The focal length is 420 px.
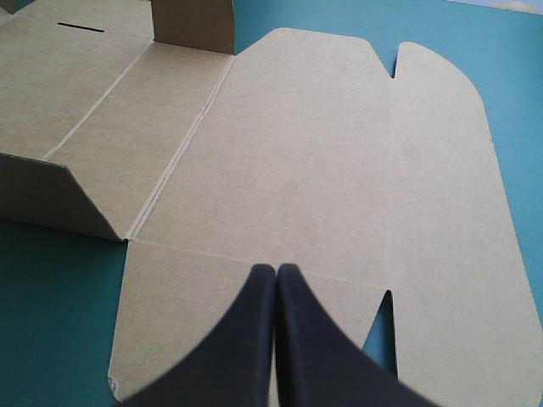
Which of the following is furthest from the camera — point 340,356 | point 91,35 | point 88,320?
point 91,35

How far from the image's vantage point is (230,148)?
37.5cm

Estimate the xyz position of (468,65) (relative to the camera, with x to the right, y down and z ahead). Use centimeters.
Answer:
(23.7, -14.2, 50.7)

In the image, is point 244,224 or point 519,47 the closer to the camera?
point 244,224

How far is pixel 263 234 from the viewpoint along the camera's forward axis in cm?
31.0

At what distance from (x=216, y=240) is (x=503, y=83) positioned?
388mm

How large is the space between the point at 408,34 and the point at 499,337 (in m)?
0.41

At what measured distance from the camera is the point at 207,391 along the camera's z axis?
2.45 inches

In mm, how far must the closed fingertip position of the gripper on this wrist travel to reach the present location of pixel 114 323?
172

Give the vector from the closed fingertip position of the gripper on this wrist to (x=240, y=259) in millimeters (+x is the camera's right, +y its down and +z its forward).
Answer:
(-22, 21, 171)

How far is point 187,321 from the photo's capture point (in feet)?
0.85

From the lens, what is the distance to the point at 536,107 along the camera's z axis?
455 mm

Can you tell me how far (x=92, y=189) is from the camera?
0.33m

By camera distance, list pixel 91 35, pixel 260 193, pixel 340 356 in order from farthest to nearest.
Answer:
pixel 91 35, pixel 260 193, pixel 340 356

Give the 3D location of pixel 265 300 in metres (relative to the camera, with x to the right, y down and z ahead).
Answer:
(-0.001, 0.027, 0.096)

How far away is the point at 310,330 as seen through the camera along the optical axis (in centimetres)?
8.4

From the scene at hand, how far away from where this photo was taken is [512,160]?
0.39m

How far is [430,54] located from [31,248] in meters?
0.47

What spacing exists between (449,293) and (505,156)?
17.6 centimetres

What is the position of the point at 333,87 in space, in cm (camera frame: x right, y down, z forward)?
(6.8, -10.4, 45.6)

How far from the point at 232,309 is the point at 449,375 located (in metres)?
0.21

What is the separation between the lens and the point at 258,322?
0.284 ft

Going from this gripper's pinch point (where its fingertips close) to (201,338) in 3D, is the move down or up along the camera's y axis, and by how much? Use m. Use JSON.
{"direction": "down", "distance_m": 0.060}

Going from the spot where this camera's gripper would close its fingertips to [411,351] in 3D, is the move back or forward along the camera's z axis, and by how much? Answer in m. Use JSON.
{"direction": "forward", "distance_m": 0.135}

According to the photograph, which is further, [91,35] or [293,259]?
[91,35]

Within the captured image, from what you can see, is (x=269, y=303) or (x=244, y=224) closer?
(x=269, y=303)

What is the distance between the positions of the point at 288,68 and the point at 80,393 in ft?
1.21
